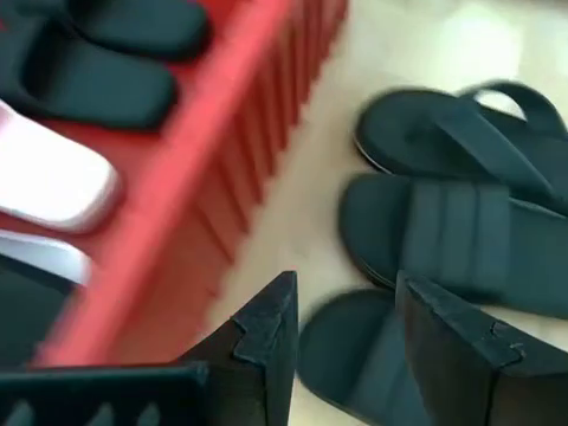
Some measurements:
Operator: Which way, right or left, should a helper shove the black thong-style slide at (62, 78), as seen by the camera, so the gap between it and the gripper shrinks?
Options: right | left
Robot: right
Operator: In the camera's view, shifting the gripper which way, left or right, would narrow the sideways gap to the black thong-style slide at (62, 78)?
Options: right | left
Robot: left
